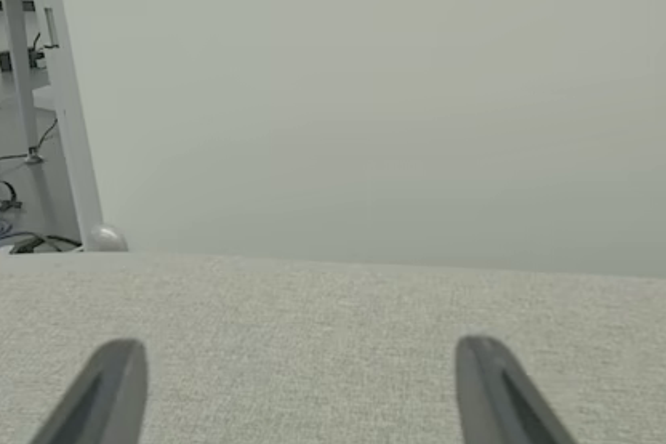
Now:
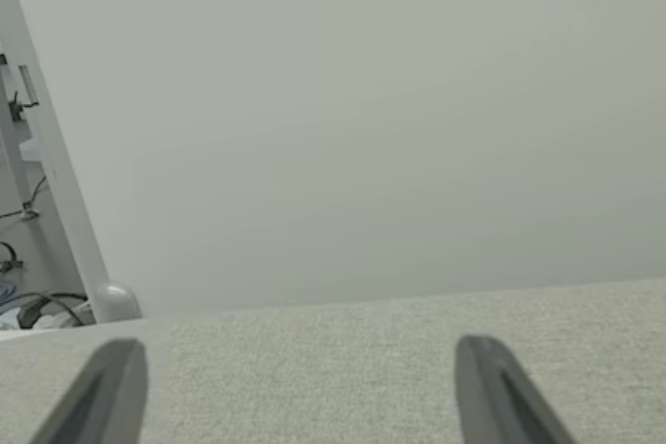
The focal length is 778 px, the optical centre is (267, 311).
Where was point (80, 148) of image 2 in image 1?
[91, 95]
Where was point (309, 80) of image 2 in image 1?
[311, 61]
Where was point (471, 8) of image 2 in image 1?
[466, 14]
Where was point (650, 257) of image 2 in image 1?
[602, 268]
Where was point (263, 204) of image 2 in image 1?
[254, 171]
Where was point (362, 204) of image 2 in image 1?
[345, 183]
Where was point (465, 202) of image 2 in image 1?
[439, 194]
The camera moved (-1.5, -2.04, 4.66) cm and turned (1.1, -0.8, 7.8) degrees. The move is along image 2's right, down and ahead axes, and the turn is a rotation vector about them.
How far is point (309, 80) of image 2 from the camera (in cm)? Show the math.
In image 1: (311, 61)
Lens distortion: small
With the camera's turn undone = (311, 61) rotated by (-1.1, 0.8, -7.8) degrees = (288, 73)
Parallax in x = 288 - 309 = -21 px
Pixels from centre = 288 - 267 = 21 px
Depth = (focal length * move right - pixels from centre * move ahead) / parallax = (778 * (-1.5) - 21 * 4.66) / (-21) = (-1167 - 97.86) / (-21) = -1264.86 / (-21) = 60.2 cm
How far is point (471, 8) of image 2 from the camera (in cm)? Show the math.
In image 1: (466, 14)
Lens distortion: small
With the camera's turn undone = (466, 14) rotated by (-1.1, 0.8, -7.8) degrees = (435, 5)
Parallax in x = 435 - 471 = -36 px
Pixels from centre = 435 - 267 = 168 px
Depth = (focal length * move right - pixels from centre * move ahead) / parallax = (778 * (-1.5) - 168 * 4.66) / (-36) = (-1167 - 782.88) / (-36) = -1949.88 / (-36) = 54.2 cm
